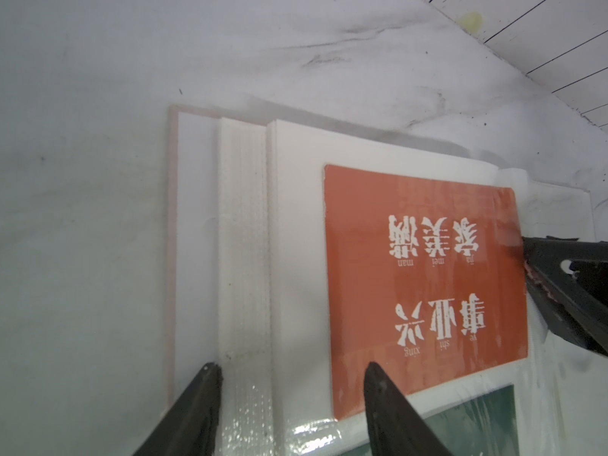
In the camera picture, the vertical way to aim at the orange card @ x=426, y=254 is up.
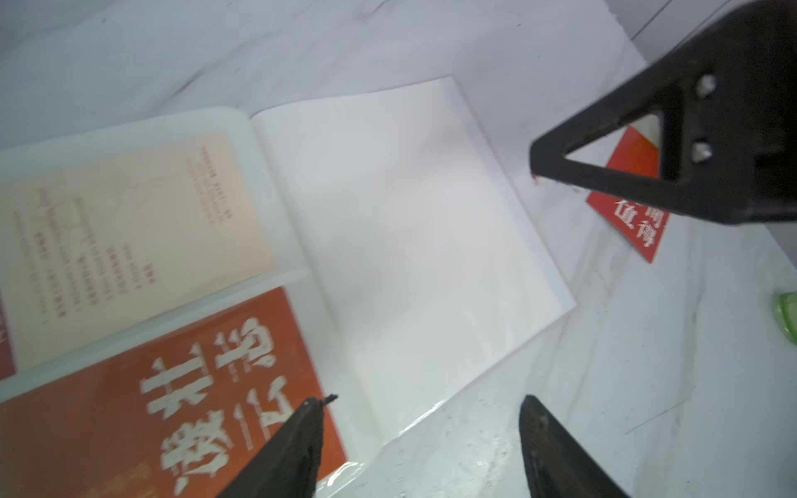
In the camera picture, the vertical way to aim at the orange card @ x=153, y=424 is down.
